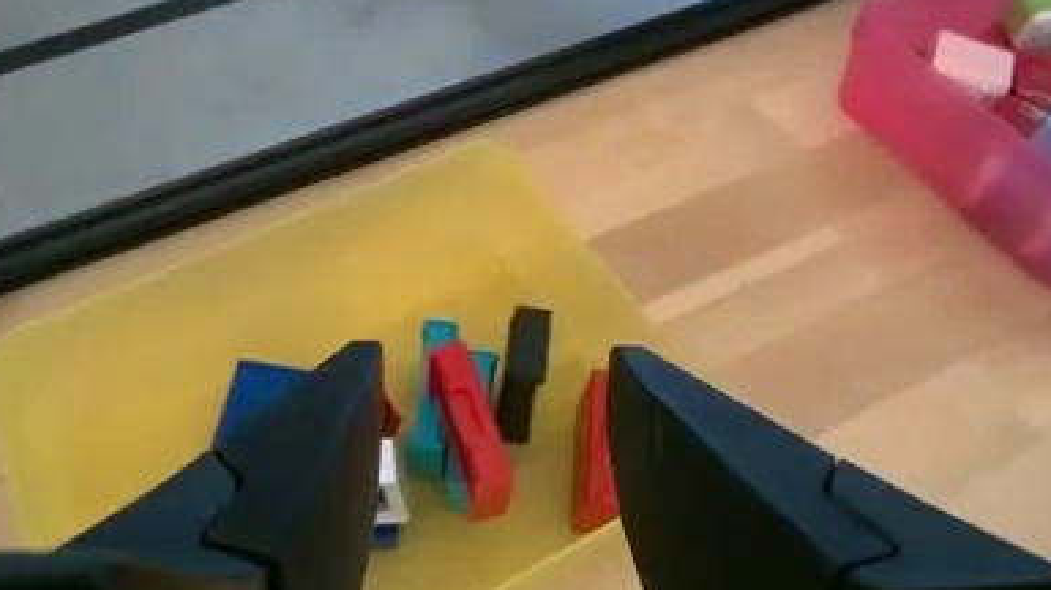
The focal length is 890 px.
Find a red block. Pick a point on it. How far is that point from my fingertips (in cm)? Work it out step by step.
Where the fingertips would meet: pixel (491, 382), depth ≈ 11.0 cm
Red block: pixel (476, 446), depth ≈ 34.8 cm
Forward = object depth − fingertip depth = 34.8 − 11.0 = 23.8 cm
Right of the fingertips ≈ 1.6 cm
Down from the fingertips ≈ 6.7 cm
Distance = √(forward² + right² + down²) = √(23.8² + 1.6² + 6.7²) = 24.8 cm
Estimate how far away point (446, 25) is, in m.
1.872
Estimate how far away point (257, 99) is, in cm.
174.0
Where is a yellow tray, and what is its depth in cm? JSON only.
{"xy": [440, 244], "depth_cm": 47.4}
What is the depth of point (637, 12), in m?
1.907
